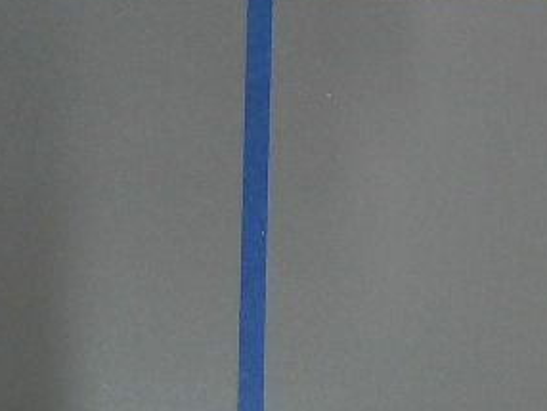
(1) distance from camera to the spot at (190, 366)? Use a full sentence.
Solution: Looking through the camera, the spot at (190, 366) is about 13.6 inches away.
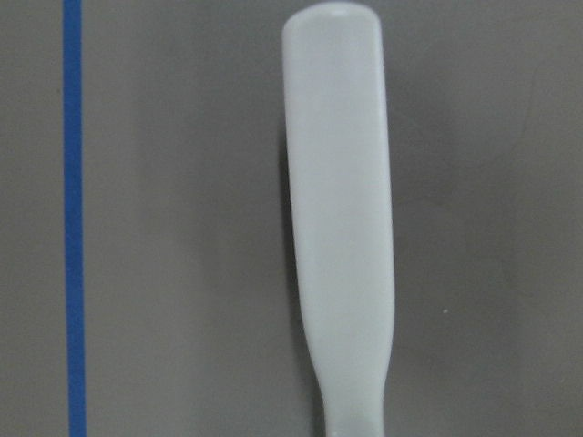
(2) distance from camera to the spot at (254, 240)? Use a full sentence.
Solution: Looking through the camera, the spot at (254, 240) is about 8.7 inches away.
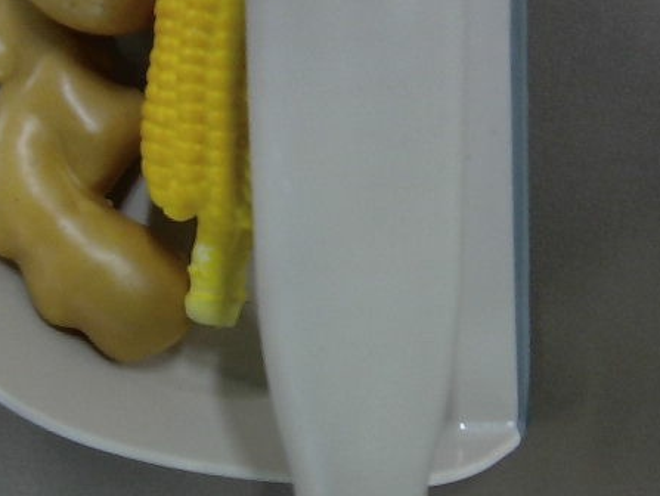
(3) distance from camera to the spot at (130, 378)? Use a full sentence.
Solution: Looking through the camera, the spot at (130, 378) is about 7.6 inches away.
